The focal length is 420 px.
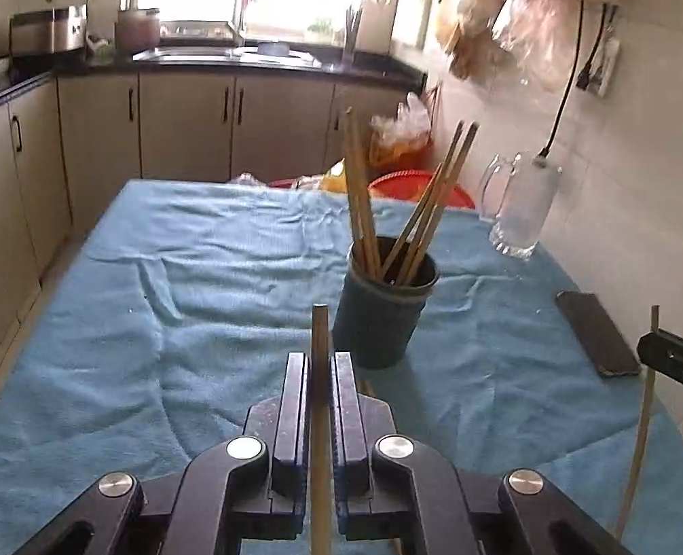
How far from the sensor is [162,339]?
0.37 m

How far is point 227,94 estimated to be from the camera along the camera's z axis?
139.0 cm

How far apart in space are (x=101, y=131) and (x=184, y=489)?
1.70 metres

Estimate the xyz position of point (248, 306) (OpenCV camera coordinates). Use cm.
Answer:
(-9.8, 3.0, 43.2)

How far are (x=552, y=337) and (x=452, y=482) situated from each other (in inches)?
18.94

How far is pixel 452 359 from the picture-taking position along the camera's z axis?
42.3 centimetres

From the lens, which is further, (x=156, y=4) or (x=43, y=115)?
(x=156, y=4)

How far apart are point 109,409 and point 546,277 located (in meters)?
0.60

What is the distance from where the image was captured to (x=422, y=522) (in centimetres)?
5.8

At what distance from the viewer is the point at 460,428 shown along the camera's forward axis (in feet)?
1.15

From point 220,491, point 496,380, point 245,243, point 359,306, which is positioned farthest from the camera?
point 245,243

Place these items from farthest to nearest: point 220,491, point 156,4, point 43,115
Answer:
point 156,4 → point 43,115 → point 220,491

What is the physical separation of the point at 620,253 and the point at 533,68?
0.41m

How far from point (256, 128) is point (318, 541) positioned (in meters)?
1.55

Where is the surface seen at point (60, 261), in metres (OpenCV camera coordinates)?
(-1.171, -0.052, 1.458)

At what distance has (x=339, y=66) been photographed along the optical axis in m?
1.55

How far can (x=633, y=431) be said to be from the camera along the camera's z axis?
35.9 centimetres

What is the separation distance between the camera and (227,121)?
1.45 meters

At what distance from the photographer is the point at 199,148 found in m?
1.49

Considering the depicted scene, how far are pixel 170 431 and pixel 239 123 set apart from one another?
54.57 inches

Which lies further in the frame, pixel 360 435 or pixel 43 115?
pixel 43 115

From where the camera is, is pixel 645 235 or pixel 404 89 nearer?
pixel 645 235

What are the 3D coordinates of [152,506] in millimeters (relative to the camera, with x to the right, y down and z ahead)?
(-33, 41, 61)
